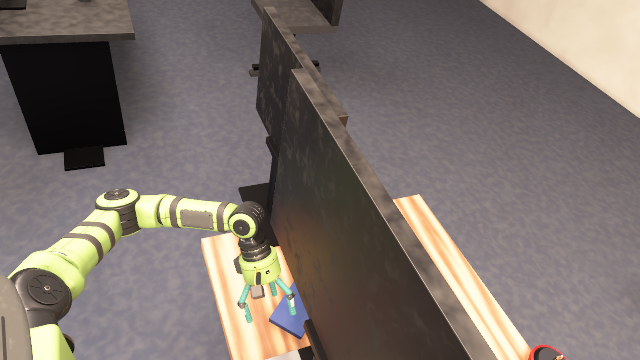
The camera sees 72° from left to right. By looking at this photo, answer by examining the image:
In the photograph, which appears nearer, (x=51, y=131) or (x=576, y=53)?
(x=51, y=131)

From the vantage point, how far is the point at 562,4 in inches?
173.48

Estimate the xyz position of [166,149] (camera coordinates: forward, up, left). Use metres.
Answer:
(2.645, 0.183, 0.920)

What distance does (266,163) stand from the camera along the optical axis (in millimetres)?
2703

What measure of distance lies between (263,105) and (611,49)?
4031mm

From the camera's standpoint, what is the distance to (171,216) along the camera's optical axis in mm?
930

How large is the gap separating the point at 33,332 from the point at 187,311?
142.8 centimetres

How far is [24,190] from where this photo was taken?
226.1 centimetres

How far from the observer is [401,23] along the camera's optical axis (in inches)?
177.70

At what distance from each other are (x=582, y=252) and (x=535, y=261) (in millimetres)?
353

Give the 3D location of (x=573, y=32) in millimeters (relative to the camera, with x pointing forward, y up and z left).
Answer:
(4347, 1453, -2498)

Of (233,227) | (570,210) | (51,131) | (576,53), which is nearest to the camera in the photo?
(233,227)

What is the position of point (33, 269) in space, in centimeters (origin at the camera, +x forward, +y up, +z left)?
(67.7, -13.7, 44.0)

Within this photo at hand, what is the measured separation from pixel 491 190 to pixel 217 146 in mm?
1780

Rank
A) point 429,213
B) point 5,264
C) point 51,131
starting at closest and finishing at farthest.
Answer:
point 429,213 < point 5,264 < point 51,131

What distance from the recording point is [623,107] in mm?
4008

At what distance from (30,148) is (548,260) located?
9.825 ft

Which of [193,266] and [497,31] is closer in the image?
[193,266]

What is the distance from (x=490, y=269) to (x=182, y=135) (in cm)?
197.6

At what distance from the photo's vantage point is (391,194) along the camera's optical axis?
2691 mm

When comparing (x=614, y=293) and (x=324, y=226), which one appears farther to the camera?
(x=614, y=293)

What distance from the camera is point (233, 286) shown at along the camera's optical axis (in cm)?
124.0

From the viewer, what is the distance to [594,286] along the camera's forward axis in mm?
2437
